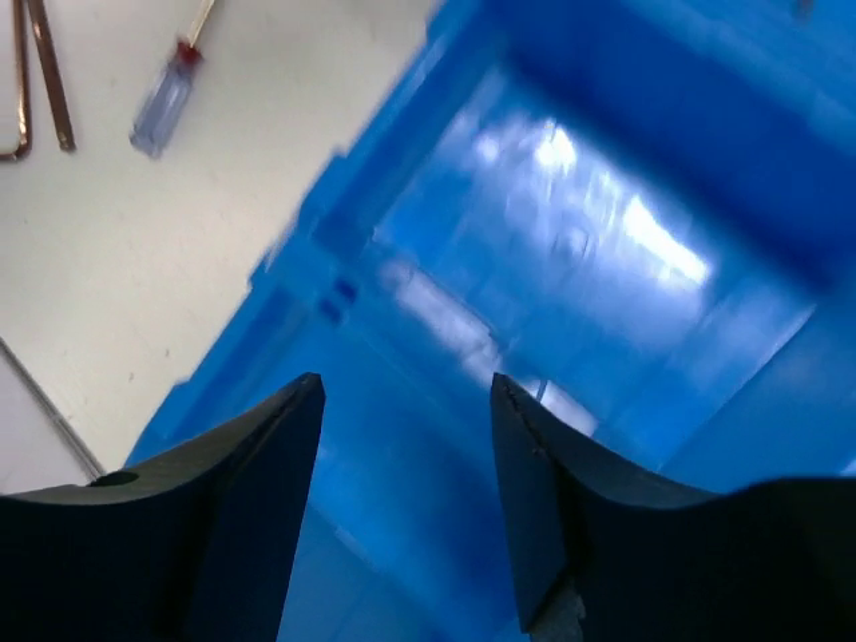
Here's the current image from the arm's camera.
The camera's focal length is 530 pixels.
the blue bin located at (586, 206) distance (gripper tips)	17 centimeters
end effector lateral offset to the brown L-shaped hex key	28 centimeters left
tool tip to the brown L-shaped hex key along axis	27 centimeters
